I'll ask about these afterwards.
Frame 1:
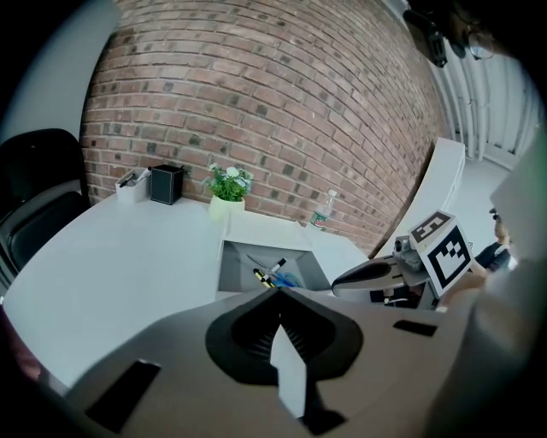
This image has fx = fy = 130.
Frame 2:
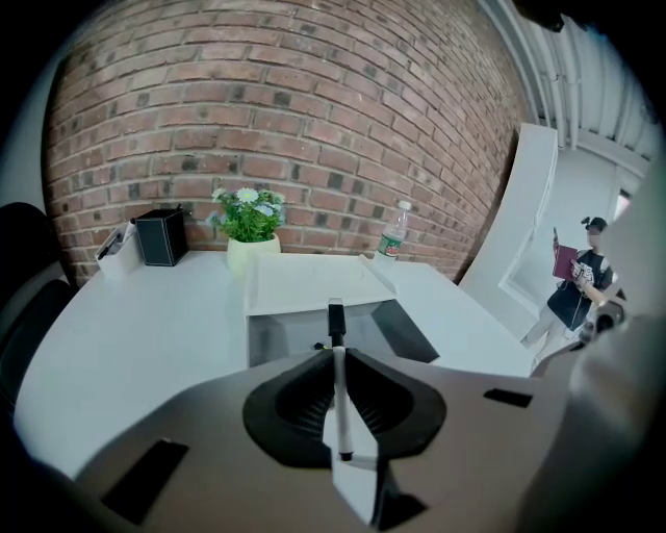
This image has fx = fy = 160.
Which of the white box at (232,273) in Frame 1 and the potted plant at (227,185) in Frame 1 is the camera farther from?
The potted plant
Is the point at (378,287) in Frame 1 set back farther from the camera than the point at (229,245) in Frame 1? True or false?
False
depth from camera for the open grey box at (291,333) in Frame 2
About 9 in
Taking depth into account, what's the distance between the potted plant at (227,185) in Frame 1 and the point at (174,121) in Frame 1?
About 13 in
